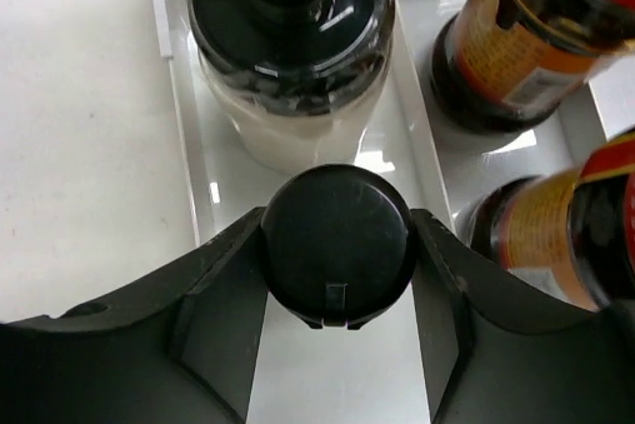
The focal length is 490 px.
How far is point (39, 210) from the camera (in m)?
0.223
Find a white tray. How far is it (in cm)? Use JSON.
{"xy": [338, 393], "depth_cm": 21.6}
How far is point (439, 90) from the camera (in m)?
0.233
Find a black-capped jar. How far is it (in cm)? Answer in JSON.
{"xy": [291, 1], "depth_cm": 11.3}
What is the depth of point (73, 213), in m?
0.224
